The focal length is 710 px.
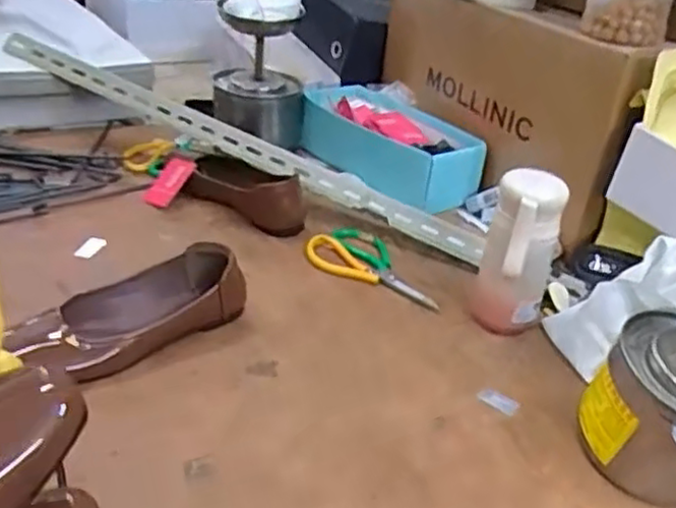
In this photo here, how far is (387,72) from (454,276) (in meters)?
0.54

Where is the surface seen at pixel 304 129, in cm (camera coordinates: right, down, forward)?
(-5.3, -19.8, 113.1)

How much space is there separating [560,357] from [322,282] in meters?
0.29

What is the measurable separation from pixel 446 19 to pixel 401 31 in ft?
0.34

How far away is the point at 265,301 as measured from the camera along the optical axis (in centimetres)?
81.2

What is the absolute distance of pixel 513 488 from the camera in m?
0.59

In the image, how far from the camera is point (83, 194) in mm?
990

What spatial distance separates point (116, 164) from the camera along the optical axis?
1068 millimetres

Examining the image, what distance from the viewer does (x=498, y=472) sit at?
602mm

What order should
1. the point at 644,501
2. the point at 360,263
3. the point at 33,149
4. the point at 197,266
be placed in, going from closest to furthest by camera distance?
1. the point at 644,501
2. the point at 197,266
3. the point at 360,263
4. the point at 33,149

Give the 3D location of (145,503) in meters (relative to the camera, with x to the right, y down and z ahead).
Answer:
(-0.147, 0.191, 0.554)

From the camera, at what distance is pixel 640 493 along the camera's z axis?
0.60 metres

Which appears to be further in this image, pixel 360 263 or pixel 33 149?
pixel 33 149

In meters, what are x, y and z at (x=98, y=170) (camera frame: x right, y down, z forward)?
(-0.348, -0.121, 1.051)

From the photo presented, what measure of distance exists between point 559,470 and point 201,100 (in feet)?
3.04

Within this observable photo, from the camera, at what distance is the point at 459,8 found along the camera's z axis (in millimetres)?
1063

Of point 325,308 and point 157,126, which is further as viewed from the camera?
point 157,126

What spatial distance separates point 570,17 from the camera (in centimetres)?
92.0

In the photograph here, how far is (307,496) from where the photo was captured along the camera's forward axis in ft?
1.86

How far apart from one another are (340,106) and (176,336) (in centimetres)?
51.7

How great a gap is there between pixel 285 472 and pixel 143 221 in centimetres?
44.9

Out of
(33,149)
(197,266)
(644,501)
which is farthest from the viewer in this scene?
(33,149)
